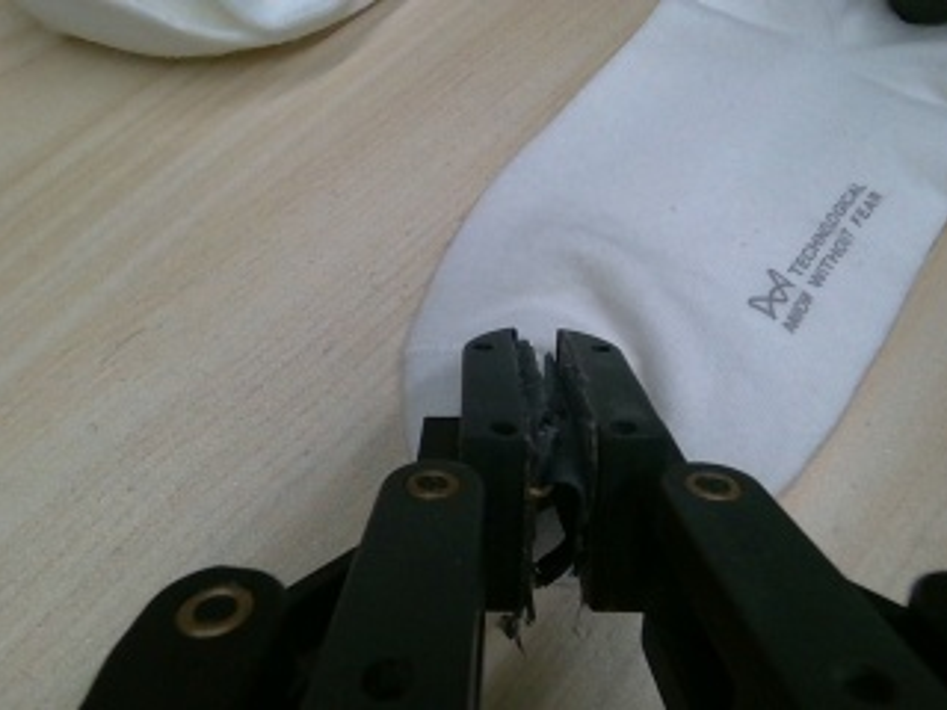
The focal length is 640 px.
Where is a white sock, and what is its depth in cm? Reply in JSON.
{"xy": [705, 226], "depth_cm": 13.4}
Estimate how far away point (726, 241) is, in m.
0.133
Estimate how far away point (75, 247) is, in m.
0.123
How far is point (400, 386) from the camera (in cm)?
11.7
